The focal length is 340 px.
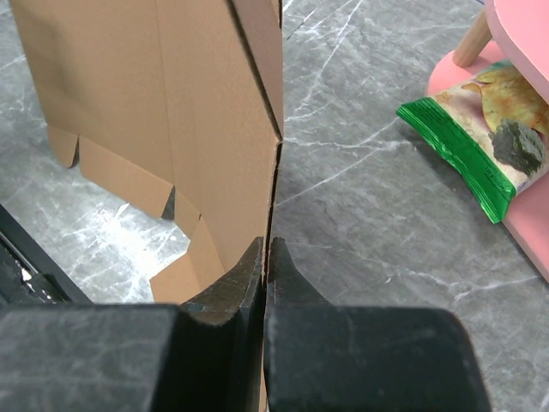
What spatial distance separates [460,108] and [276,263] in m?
0.37

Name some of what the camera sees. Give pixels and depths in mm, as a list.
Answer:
- cardboard [171,103]: 333 mm
- green snack bag [472,142]: 378 mm

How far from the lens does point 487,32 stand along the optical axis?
397mm

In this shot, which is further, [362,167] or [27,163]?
[27,163]

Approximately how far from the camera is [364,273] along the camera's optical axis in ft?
1.43

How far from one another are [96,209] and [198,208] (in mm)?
182

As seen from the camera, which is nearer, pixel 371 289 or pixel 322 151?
pixel 371 289

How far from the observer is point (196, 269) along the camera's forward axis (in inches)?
16.05

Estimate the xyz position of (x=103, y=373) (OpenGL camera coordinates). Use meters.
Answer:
(-0.016, -0.015, -0.030)

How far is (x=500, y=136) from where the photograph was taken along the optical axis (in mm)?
359

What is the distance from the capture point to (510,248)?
17.01 inches

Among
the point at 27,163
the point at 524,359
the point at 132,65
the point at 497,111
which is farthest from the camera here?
the point at 27,163

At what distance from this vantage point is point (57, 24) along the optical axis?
362 mm

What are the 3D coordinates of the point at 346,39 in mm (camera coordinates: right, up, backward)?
(100, 252, -516)

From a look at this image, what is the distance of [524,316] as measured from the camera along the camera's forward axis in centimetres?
41.3

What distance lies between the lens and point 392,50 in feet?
1.66

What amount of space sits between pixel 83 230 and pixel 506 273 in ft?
1.87

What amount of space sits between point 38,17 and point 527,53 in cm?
49.2
